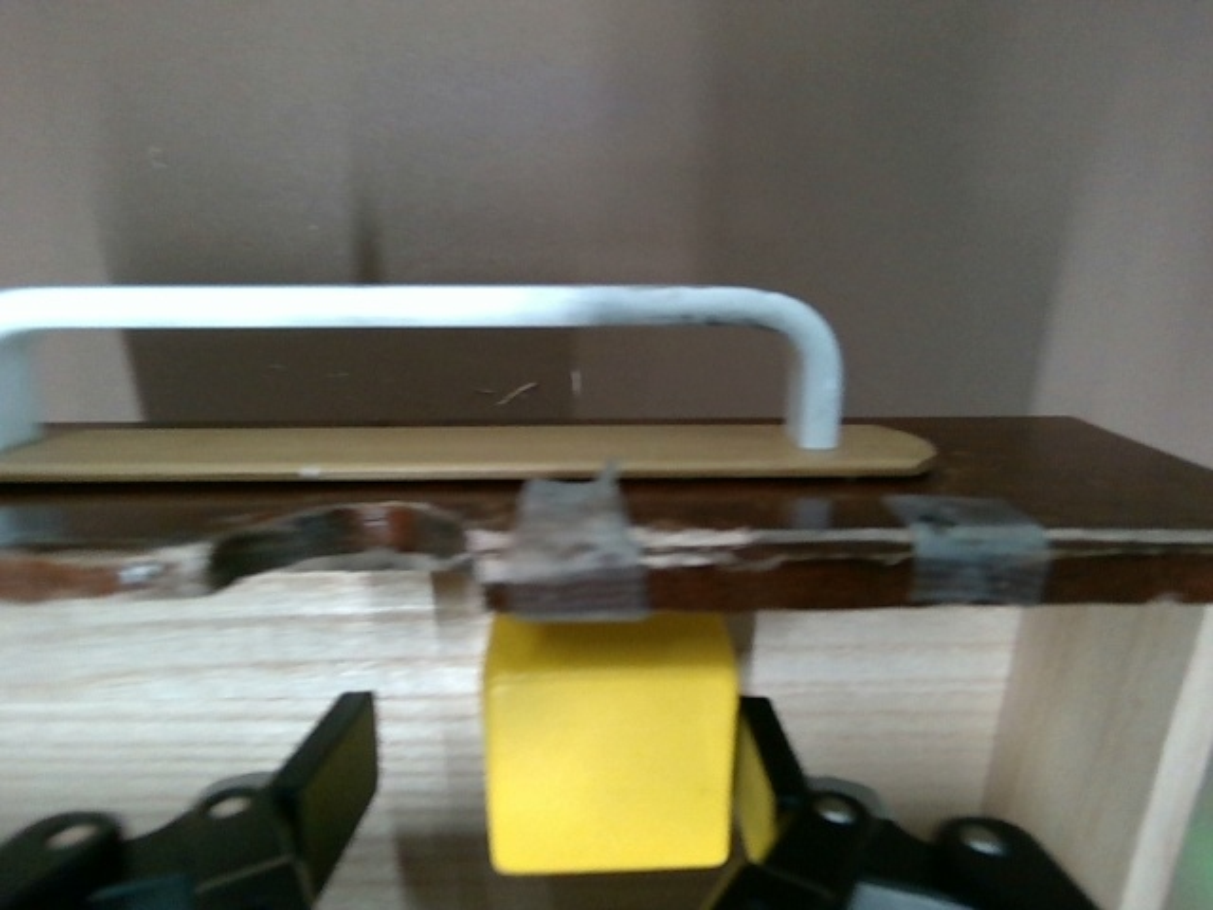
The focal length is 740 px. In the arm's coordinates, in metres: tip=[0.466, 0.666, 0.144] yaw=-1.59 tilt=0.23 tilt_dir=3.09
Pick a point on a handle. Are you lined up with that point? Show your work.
Handle: pixel (31, 311)
Where the gripper would land: (562, 725)
Gap right in the image ≈ -0.093 m
Gap up in the image ≈ 0.093 m
Image right, in the arm's axes = (cos(yaw), sin(yaw)) = (cos(-1.59), sin(-1.59)) = (-0.019, -1.000)
Image up, in the arm's axes = (-sin(yaw), cos(yaw)) = (1.000, -0.019)
Move = gap right * image right + gap up * image up = -0.093 * (-0.019, -1.000) + 0.093 * (1.000, -0.019) = (0.095, 0.091) m
Goal = tip + move = (0.466, 0.666) + (0.095, 0.091) = (0.561, 0.757) m
Length of the move = sqrt(0.095^2 + 0.091^2) = 0.132 m
Lined up (within 0.02 m)? 0.132 >= 0.02, so no
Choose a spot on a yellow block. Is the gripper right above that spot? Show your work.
Yellow block: pixel (609, 715)
Where the gripper would land: (562, 725)
Gap right in the image ≈ 0.011 m
Gap up in the image ≈ 0.017 m
Image right, in the arm's axes = (cos(yaw), sin(yaw)) = (cos(-1.59), sin(-1.59)) = (-0.019, -1.000)
Image up, in the arm's axes = (-sin(yaw), cos(yaw)) = (1.000, -0.019)
Move = gap right * image right + gap up * image up = 0.011 * (-0.019, -1.000) + 0.017 * (1.000, -0.019) = (0.017, -0.011) m
Goal = tip + move = (0.466, 0.666) + (0.017, -0.011) = (0.483, 0.655) m
Length of the move = sqrt(0.017^2 + (-0.011)^2) = 0.02025 m
Lined up (within 0.02 m)? 0.02025 >= 0.02, so no
